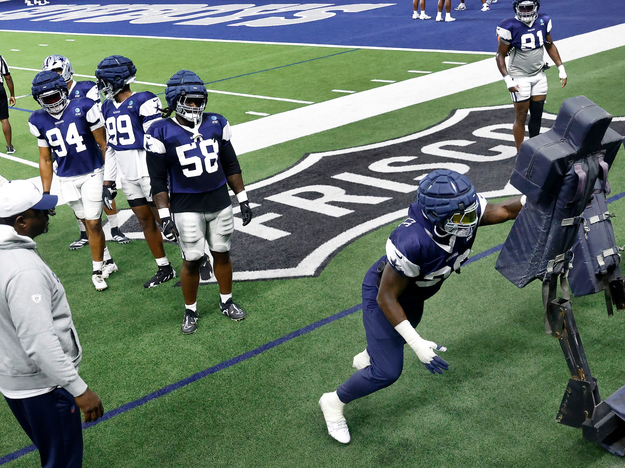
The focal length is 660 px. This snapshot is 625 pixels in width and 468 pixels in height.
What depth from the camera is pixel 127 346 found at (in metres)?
5.93

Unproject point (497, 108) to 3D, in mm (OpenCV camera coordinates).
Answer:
(3375, -2301, 11972)

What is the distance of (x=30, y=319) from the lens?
3214 millimetres

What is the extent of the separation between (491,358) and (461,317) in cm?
68

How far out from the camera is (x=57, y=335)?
11.4 ft

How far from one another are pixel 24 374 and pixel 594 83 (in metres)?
12.0

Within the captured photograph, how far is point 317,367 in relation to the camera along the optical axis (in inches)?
208

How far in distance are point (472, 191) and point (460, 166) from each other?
570cm

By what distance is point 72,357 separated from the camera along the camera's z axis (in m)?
3.65

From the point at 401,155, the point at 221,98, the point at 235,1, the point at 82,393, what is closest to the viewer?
the point at 82,393

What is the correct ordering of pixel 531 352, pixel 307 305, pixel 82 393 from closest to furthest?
1. pixel 82 393
2. pixel 531 352
3. pixel 307 305

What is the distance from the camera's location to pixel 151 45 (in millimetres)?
23230

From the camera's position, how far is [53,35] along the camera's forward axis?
28.2 metres

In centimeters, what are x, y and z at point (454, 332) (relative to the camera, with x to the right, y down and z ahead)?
(121, 84, 560)

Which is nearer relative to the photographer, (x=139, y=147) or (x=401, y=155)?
(x=139, y=147)

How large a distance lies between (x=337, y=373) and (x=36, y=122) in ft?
13.3

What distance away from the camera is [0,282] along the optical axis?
3.21 m

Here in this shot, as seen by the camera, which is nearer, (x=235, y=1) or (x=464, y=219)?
(x=464, y=219)

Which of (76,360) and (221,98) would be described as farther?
(221,98)

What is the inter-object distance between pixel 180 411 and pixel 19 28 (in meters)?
31.6

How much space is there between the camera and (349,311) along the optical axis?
6080 mm

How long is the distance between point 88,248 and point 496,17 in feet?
56.8

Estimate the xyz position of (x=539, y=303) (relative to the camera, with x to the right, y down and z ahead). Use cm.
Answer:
(206, 64, 596)
